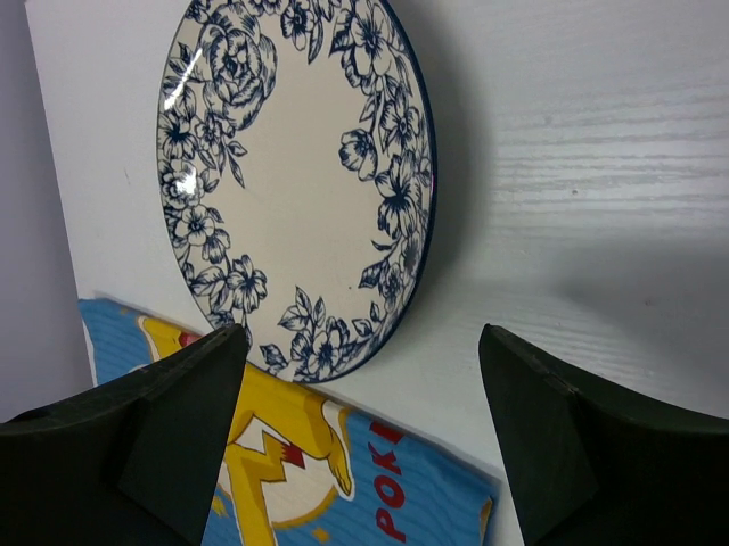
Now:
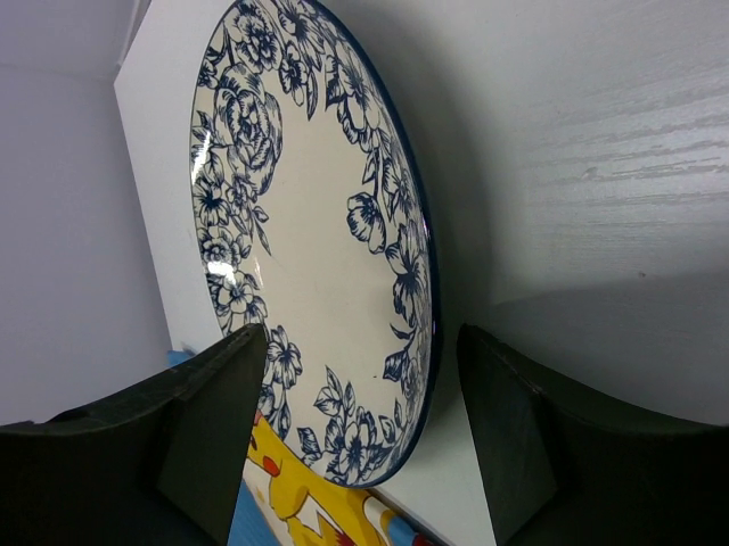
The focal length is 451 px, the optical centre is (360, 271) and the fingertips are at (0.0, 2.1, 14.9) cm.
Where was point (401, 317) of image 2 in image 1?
[383, 232]
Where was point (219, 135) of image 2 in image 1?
[197, 70]
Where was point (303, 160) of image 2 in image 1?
[296, 100]
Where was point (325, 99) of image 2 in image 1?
[330, 47]
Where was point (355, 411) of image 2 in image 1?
[325, 321]
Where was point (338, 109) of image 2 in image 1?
[343, 57]
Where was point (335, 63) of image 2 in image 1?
[350, 16]
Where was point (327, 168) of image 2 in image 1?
[323, 107]
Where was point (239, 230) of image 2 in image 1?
[206, 165]
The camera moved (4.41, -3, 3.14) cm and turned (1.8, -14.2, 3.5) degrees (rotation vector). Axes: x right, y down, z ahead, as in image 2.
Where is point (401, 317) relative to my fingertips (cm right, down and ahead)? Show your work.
Match in image 1: (383, 232)
Lens distortion: small
Corrected for the turn = (383, 232) rotated by (-1.8, 14.2, -3.5) degrees = (497, 240)
Disparity in x = 497 - 401 = 96 px
Pixels from centre = 497 - 360 = 137 px
Depth = (focal length * move right - pixels from centre * move ahead) / disparity = (451 * 4.41 - 137 * 3.14) / 96 = (1988.91 - 430.18) / 96 = 1558.73 / 96 = 16.2 cm
Right of the camera = (x - centre x) * depth / focal length = (401 - 360) * 16.2 / 451 = 1.5 cm
Down from the camera = (y - centre y) * depth / focal length = (317 - 271) * 16.2 / 451 = 1.7 cm
Offset = (right, down, depth) - fingertips = (1.5, 1.7, 16.2) - (0.0, 2.1, 14.9) = (1.5, -0.4, 1.3) cm
If I closed now, would that point be between the fingertips? maybe
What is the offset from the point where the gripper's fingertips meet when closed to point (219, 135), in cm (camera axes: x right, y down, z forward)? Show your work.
Match in image 1: (197, 70)
Lens distortion: small
Corrected for the turn = (197, 70) rotated by (-1.8, 14.2, -3.5) degrees = (306, 104)
Disparity in x = 306 - 219 = 87 px
Pixels from centre = 306 - 360 = -54 px
Depth = (focal length * move right - pixels from centre * move ahead) / disparity = (451 * 4.41 - (-54) * 3.14) / 87 = (1988.91 - (-169.56)) / 87 = 2158.47 / 87 = 24.8 cm
Right of the camera = (x - centre x) * depth / focal length = (219 - 360) * 24.8 / 451 = -7.8 cm
Down from the camera = (y - centre y) * depth / focal length = (135 - 271) * 24.8 / 451 = -7.5 cm
Offset = (right, down, depth) - fingertips = (-7.8, -7.5, 24.8) - (0.0, 2.1, 14.9) = (-7.8, -9.6, 9.9) cm
If I closed now, would that point be between the fingertips? no
